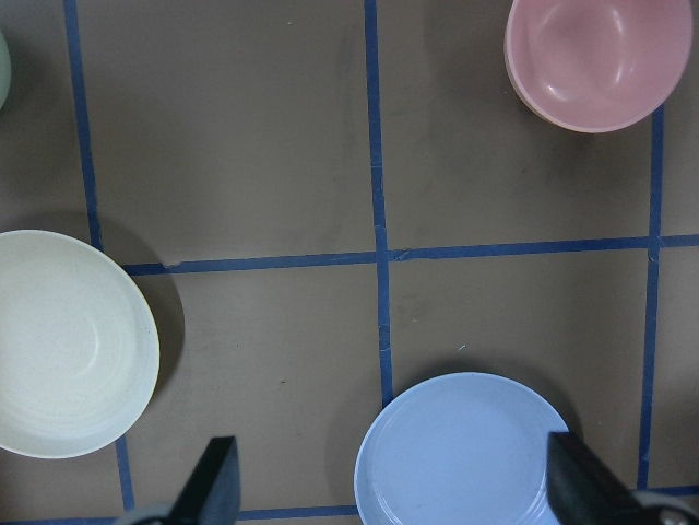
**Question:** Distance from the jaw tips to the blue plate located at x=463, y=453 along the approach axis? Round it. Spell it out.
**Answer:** Twenty-nine centimetres.

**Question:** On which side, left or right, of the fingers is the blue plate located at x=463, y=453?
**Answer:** Right.

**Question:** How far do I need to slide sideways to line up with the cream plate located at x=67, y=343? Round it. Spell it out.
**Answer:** Twenty-six centimetres to the left.

